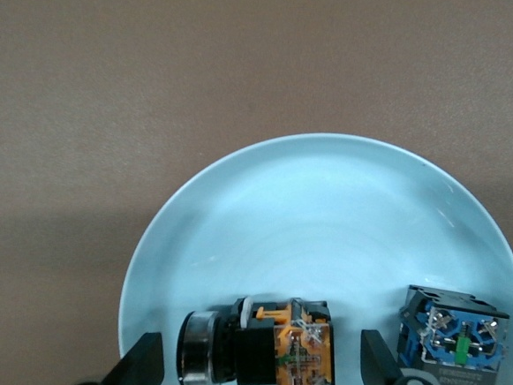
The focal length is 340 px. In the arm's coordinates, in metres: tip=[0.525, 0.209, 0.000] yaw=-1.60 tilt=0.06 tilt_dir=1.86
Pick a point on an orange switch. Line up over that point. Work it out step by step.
Orange switch: at (266, 348)
Spot straight below the gripper: (263, 338)
Error right in the image ≈ 0.004 m
Error up in the image ≈ 0.008 m (measured in the arm's xy plane; from this camera angle, the point appears below the landing spot)
Image right, in the arm's axes = (cos(yaw), sin(yaw)) = (cos(-1.60), sin(-1.60)) = (-0.029, -1.000)
Image up, in the arm's axes = (-sin(yaw), cos(yaw)) = (1.000, -0.029)
Move = error right · image right + error up · image up = 0.004 · (-0.029, -1.000) + 0.008 · (1.000, -0.029) = (0.008, -0.004) m
Target = tip + move = (0.525, 0.209) + (0.008, -0.004) = (0.533, 0.205) m
Distance to move = √(0.008² + (-0.004)²) = 0.009 m
Lined up before moving (within 0.02 m)? 0.009 < 0.02, so yes
